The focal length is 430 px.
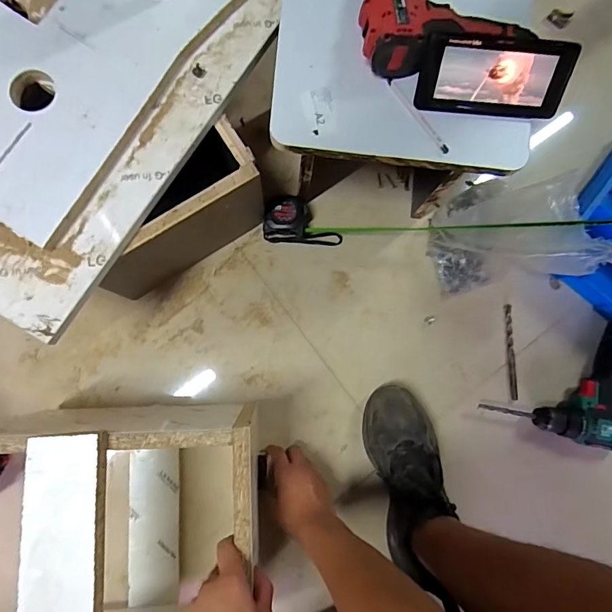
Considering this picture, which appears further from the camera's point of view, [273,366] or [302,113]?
[273,366]

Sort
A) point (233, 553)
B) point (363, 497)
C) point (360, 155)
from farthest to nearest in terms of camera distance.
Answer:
point (363, 497), point (360, 155), point (233, 553)

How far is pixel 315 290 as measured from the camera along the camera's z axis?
2.314 ft

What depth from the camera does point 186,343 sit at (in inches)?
27.07

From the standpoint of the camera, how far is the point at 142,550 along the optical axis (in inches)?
24.65

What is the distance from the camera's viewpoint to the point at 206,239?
688 millimetres

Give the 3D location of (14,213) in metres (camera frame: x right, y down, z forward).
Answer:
(-0.316, -0.100, 0.466)

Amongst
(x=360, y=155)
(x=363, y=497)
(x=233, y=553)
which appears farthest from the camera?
(x=363, y=497)

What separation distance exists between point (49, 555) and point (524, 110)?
0.69 metres

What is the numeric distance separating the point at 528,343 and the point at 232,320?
1.607 ft

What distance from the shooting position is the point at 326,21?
0.50 meters

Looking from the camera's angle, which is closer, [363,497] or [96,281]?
[96,281]

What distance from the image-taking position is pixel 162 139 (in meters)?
0.50

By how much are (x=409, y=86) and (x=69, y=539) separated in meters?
0.60

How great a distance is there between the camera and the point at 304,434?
26.87 inches

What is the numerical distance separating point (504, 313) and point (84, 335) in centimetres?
67.8

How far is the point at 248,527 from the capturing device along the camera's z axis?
1.501 feet

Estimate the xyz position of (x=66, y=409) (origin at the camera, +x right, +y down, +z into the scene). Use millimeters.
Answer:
(-362, 157, 649)

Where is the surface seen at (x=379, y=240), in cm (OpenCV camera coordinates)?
(12.4, -11.1, 72.4)

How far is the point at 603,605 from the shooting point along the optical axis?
0.29 meters

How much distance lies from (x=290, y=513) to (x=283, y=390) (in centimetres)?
19.1

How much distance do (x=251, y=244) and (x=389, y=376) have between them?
1.033 feet
